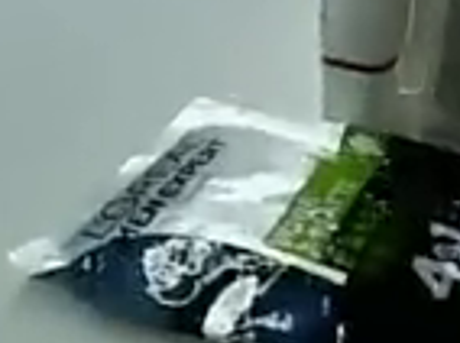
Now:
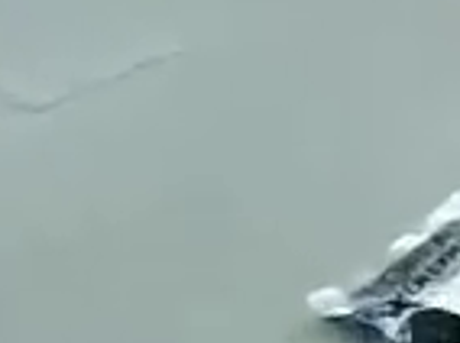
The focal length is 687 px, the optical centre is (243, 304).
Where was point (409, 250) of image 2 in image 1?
[138, 175]
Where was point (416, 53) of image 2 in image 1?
out of view
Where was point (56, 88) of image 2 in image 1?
out of view
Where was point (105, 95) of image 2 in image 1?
out of view
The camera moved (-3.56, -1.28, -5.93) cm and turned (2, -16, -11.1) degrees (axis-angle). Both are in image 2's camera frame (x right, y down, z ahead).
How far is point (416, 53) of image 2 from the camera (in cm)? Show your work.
In image 1: out of view, so can't triangulate
Depth by eye ≈ 47.6 cm
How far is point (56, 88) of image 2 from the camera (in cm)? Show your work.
In image 1: out of view, so can't triangulate
Depth by eye ≈ 47.0 cm
